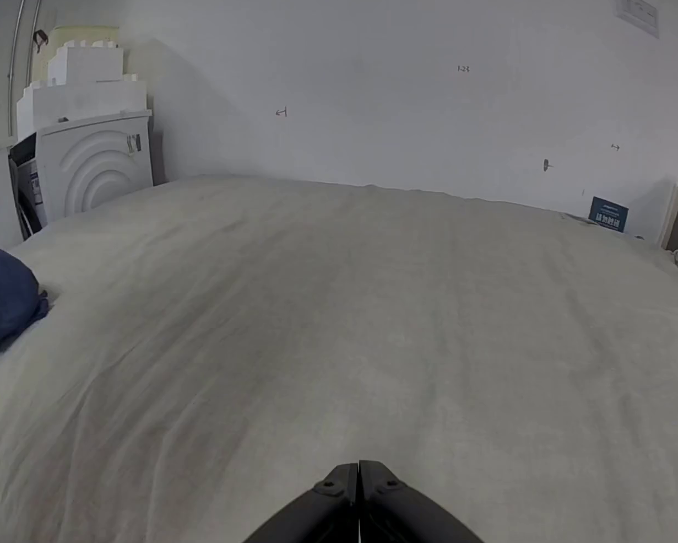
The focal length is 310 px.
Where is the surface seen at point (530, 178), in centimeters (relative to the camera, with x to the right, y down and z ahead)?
(66.7, -36.2, 96.7)

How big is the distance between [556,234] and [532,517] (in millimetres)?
702

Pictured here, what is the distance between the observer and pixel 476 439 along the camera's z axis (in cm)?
17.1

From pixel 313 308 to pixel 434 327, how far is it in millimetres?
119

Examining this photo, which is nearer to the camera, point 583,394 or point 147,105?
point 583,394

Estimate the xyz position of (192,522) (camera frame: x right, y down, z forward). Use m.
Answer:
(-0.083, 0.128, 0.118)

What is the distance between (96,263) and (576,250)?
2.959 ft

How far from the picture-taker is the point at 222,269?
0.384 metres

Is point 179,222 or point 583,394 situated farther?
point 179,222

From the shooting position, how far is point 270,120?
114.2 cm

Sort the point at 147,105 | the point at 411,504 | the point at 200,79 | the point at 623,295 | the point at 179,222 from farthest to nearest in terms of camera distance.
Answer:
the point at 147,105
the point at 200,79
the point at 179,222
the point at 623,295
the point at 411,504

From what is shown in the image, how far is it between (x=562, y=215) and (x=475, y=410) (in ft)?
3.254

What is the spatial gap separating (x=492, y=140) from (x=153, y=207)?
3.487 ft

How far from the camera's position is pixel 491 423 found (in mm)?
182

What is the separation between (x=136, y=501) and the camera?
0.402 feet

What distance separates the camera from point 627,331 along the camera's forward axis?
0.279 m

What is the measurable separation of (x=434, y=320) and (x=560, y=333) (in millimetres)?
147

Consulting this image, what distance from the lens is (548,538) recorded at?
4.04 inches

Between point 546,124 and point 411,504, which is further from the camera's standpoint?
point 546,124

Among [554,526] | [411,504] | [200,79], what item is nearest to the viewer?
[411,504]

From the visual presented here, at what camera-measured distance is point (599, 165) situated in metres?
0.857

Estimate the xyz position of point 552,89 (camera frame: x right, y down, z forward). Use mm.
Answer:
(706, -678, 821)

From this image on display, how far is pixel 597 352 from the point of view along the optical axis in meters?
0.246
